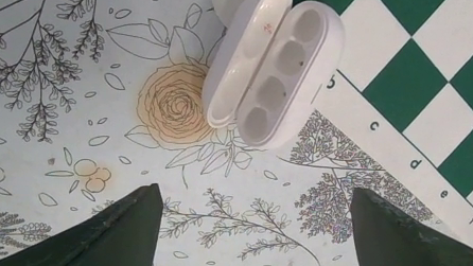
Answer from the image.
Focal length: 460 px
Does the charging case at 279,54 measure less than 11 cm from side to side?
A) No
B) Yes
B
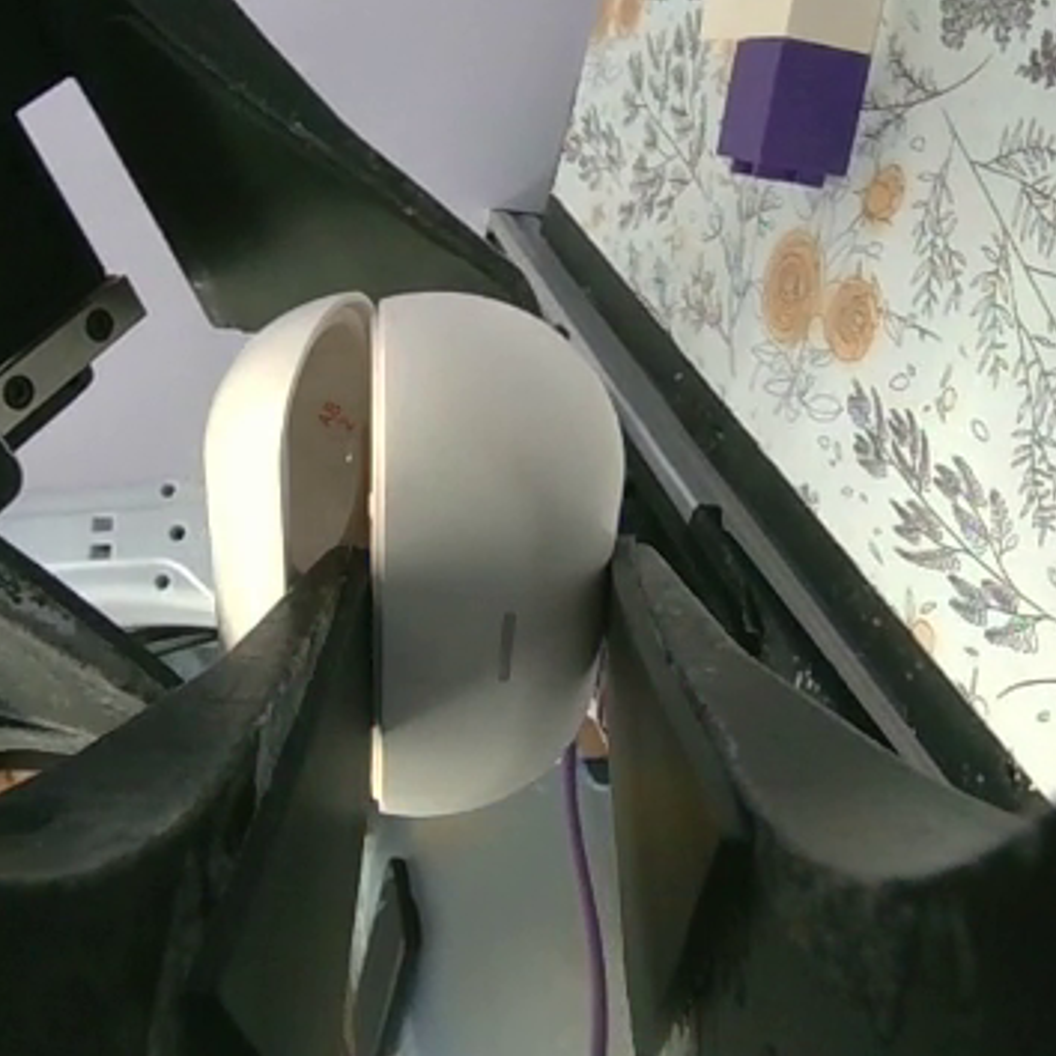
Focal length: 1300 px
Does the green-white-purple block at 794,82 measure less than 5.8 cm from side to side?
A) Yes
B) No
A
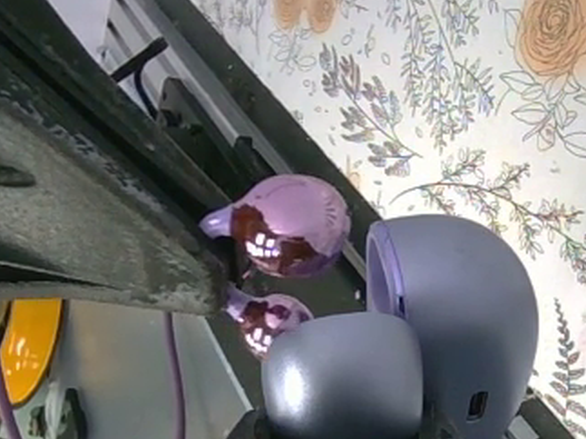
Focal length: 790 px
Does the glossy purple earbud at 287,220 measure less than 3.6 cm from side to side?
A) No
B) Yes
B
